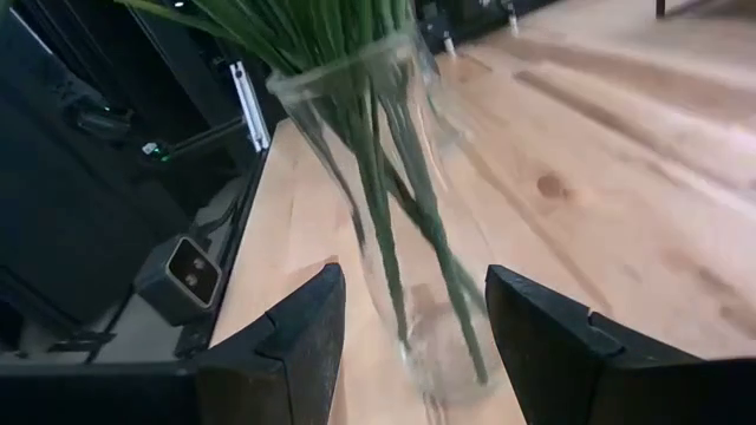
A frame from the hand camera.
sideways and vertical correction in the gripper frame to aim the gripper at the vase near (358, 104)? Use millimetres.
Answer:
18 mm left and 46 mm up
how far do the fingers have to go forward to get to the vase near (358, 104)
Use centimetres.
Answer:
roughly 1.9 cm
